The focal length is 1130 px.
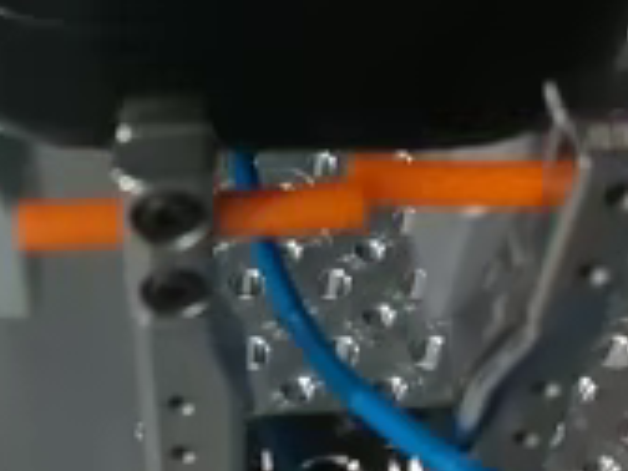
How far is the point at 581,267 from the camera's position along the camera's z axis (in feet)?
0.249

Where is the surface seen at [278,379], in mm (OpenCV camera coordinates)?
(-8, 32, 254)

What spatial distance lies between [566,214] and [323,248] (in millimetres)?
209

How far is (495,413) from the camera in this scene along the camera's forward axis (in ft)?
0.288

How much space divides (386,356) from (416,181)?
18.9 centimetres

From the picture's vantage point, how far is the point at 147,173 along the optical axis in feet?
0.213

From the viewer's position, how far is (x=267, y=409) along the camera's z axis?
0.815 ft

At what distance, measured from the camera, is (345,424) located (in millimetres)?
104

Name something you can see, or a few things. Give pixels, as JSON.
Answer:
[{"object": "orange band", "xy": [282, 207]}, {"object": "cable", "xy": [394, 431]}]

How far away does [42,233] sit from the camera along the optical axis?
6.8 centimetres

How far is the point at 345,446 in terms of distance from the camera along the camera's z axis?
102 millimetres

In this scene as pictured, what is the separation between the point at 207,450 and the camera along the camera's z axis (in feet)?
0.283

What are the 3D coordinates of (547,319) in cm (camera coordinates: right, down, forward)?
(1.5, 0.6, 7.9)
